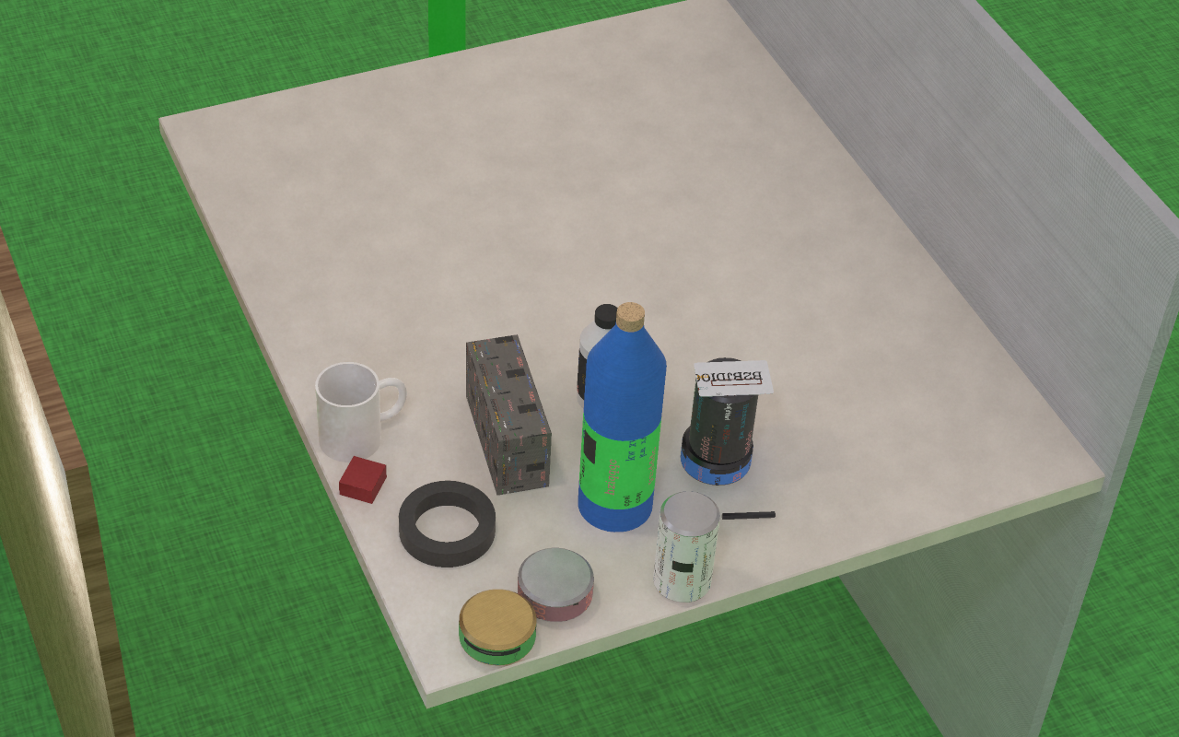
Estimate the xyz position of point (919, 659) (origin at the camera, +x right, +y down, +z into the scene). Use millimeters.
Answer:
(493, 434, 3218)

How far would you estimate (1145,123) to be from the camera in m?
4.280

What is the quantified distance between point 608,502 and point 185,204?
176.2 cm

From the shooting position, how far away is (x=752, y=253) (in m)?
2.848

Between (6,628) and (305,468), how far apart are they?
0.544 metres

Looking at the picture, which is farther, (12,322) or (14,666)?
(14,666)

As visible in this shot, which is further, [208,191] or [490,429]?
[208,191]

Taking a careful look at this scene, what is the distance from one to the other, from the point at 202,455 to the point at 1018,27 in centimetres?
199.5

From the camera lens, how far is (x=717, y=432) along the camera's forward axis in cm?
249.0

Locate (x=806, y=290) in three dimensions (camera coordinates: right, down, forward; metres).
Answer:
(0.282, -0.101, 2.802)

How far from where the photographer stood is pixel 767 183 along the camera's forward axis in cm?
295.1

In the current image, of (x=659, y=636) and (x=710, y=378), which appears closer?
(x=710, y=378)

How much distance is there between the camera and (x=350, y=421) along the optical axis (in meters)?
2.504

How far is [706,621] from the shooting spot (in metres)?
3.344

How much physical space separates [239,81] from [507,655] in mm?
2182

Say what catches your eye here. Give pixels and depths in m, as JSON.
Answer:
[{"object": "bottle", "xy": [621, 425], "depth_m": 2.368}, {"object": "block", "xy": [362, 479], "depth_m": 2.505}]

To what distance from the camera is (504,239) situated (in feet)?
9.334

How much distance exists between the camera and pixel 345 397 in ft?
8.453
